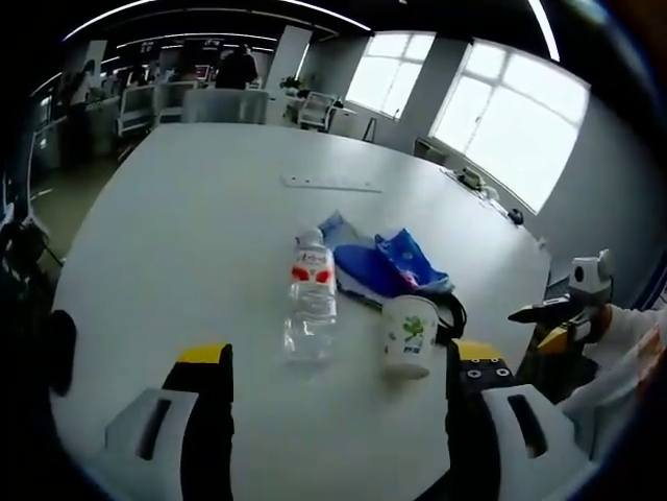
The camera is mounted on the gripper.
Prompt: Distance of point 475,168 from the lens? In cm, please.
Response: 210.2cm

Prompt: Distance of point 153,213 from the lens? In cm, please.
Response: 27.1cm

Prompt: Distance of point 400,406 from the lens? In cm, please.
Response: 18.9cm

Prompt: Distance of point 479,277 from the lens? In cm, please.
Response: 45.4cm

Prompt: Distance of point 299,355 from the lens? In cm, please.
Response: 20.8cm

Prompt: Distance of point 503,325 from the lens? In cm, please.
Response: 34.7cm

